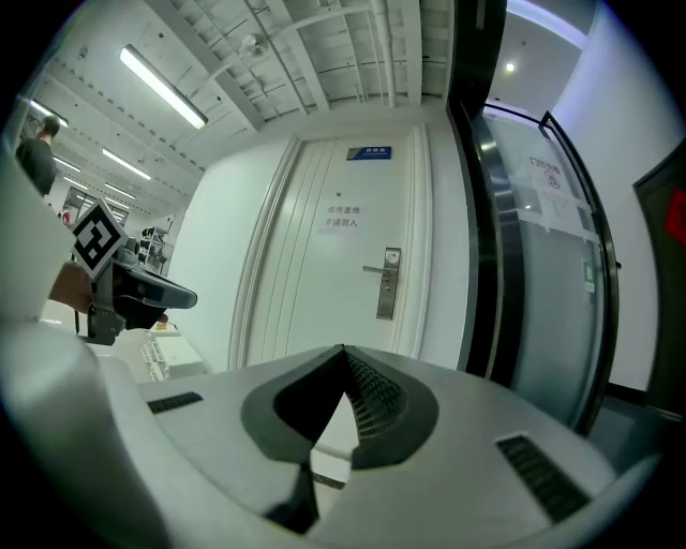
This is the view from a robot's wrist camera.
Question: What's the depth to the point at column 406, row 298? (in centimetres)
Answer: roughly 67.3 centimetres

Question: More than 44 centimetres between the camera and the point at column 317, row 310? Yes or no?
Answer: yes

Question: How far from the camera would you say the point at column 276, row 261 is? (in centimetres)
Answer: roughly 92.5 centimetres

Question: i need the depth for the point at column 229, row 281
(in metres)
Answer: roughly 0.935 metres

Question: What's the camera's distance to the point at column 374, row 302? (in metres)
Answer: roughly 0.736 metres

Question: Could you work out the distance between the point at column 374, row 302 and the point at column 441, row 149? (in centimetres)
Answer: roughly 105.2 centimetres

